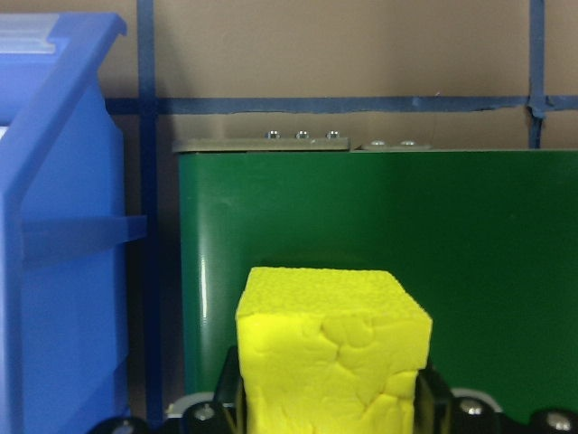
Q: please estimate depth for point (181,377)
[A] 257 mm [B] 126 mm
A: A
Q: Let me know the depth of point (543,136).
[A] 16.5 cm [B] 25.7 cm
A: B
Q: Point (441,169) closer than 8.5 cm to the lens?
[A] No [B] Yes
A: A
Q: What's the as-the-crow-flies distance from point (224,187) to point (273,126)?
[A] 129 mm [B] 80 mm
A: B
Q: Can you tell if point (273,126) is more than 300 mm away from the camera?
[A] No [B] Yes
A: A
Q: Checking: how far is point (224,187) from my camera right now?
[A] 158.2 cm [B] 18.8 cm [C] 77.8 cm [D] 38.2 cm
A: B
